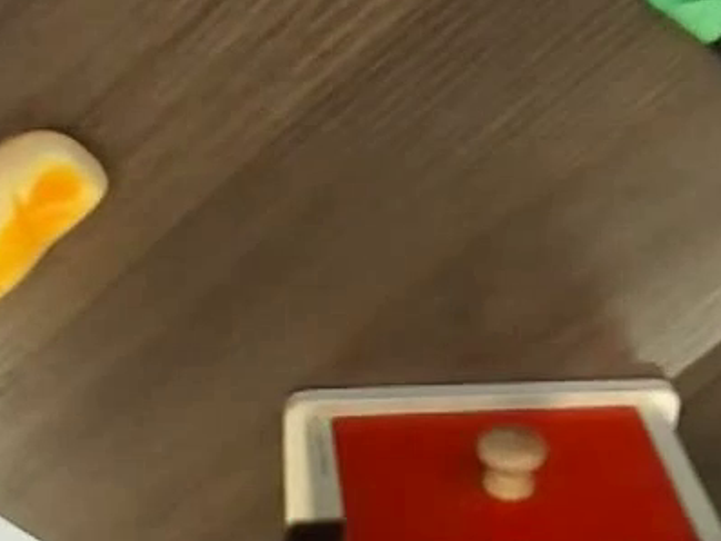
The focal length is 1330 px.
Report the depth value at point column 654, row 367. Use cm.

approximately 49cm

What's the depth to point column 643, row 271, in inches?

approximately 18in

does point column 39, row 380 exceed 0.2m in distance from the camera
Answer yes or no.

yes

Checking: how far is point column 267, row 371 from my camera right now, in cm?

approximately 48cm

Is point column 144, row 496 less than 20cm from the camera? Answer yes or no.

no

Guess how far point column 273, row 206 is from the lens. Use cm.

approximately 45cm

